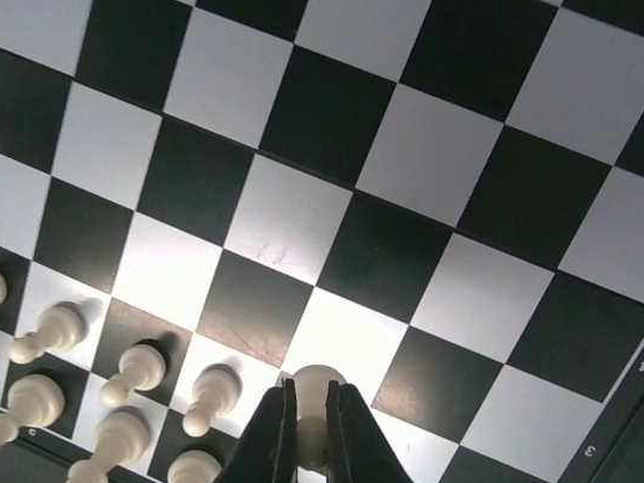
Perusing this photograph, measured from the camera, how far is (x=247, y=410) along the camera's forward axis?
0.158 m

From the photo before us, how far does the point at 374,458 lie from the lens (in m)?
0.062

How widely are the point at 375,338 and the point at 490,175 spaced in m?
0.060

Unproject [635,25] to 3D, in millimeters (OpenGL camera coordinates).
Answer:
(80, 55, -124)

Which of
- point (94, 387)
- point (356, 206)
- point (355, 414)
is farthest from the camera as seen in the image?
point (94, 387)

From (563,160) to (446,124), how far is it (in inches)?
1.31

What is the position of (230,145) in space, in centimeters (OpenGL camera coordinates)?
(-2.8, 2.9, -14.1)

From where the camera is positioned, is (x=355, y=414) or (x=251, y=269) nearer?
(x=355, y=414)

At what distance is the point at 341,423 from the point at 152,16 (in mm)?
126

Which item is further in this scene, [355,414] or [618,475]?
[618,475]

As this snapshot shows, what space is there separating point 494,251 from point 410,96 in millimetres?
51

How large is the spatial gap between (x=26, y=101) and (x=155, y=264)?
0.067 metres

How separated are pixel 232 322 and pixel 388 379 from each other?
0.176 ft

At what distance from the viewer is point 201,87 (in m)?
0.138

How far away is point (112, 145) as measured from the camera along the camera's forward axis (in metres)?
0.145

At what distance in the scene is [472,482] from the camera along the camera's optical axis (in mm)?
155

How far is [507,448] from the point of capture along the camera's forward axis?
15.1cm

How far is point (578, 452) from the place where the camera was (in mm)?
149

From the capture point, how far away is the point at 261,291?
149 millimetres

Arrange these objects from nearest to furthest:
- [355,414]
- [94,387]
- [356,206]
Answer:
[355,414]
[356,206]
[94,387]

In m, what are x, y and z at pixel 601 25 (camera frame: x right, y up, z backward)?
(0.072, 0.056, -0.124)

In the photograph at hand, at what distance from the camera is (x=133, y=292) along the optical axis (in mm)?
154
